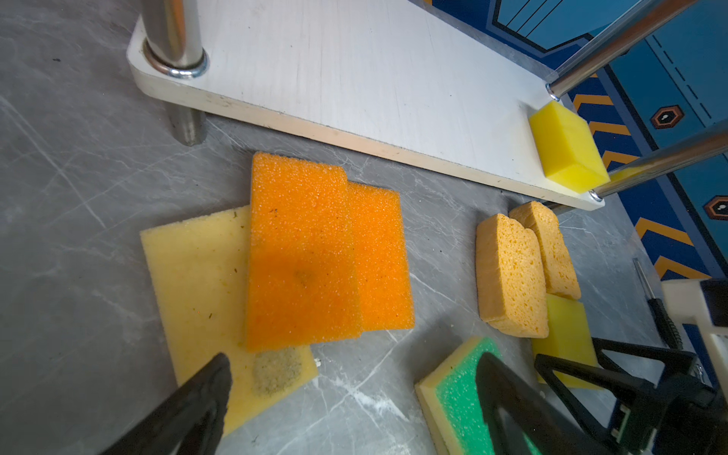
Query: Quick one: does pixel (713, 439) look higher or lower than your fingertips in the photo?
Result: Lower.
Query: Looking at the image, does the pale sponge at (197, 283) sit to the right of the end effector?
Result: No.
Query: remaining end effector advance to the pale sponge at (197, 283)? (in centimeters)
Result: 5.8 centimeters.
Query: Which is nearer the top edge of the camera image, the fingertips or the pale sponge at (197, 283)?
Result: The pale sponge at (197, 283).
